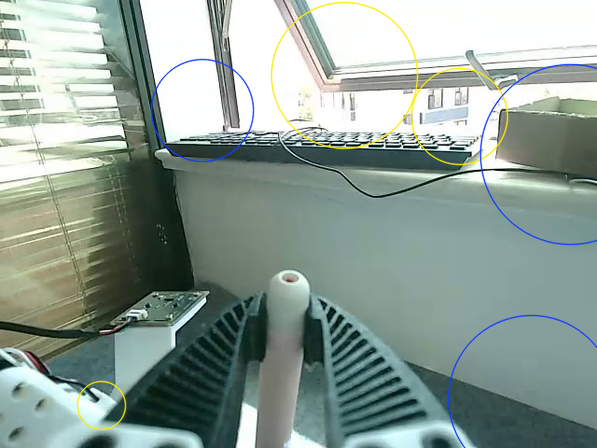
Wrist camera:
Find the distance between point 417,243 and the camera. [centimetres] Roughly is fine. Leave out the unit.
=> 49
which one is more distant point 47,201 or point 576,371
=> point 47,201
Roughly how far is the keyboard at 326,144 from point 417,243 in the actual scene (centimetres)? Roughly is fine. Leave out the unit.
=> 16
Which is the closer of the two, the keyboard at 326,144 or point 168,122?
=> keyboard at 326,144
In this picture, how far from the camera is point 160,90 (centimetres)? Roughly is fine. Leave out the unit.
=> 74
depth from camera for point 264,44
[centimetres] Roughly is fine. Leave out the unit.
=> 86
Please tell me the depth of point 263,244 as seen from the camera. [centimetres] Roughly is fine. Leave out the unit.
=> 67
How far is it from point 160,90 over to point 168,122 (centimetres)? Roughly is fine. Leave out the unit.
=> 5
